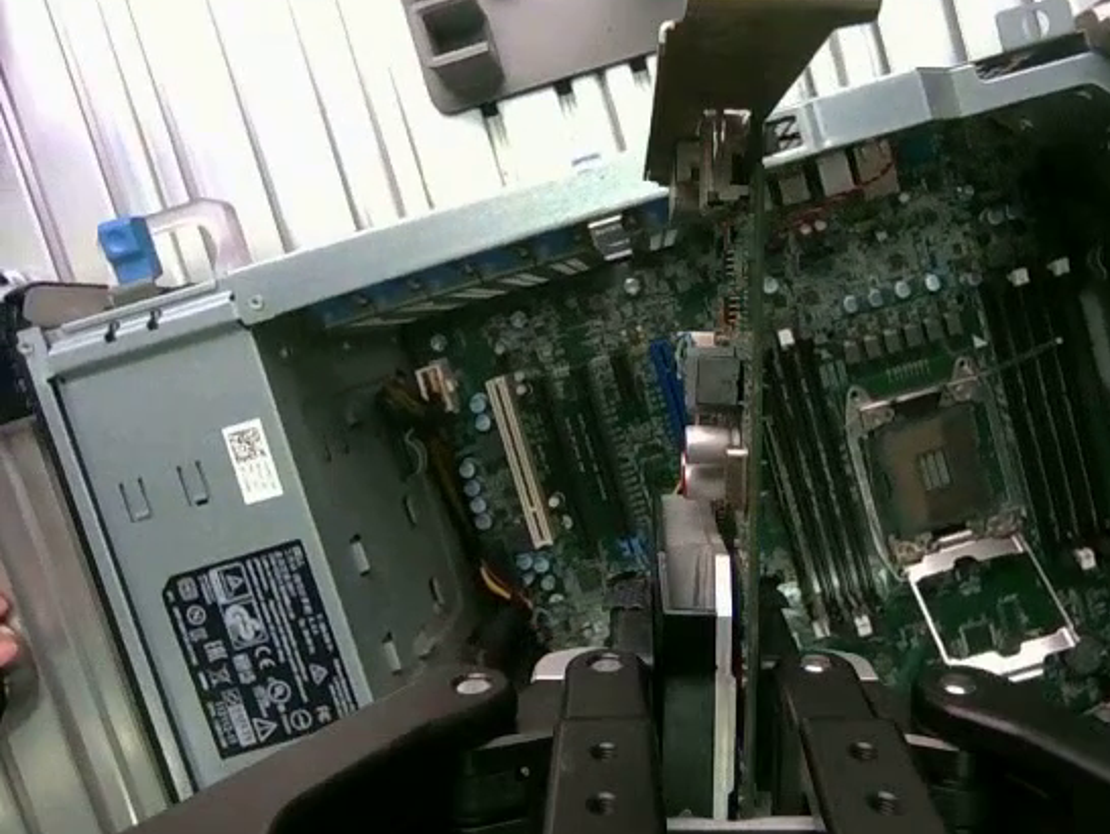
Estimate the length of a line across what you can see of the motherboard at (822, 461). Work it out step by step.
Physical size ~ 32.3 cm
Opposite edges: (475, 536), (1099, 402)
Size in the image = sqrt((1099 - 475)**2 + (536 - 402)**2) = 638 px
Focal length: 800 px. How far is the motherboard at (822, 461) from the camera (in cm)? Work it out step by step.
Distance from the camera = focal length * physical size / size in the image = 800 * 32.3 / 638 = 40.5 cm
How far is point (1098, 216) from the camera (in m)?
0.364
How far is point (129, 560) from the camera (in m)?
0.259
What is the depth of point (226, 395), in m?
0.256
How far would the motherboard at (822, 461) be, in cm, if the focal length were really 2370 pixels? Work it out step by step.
Distance from the camera = focal length * physical size / size in the image = 2370 * 32.3 / 638 = 120.0 cm
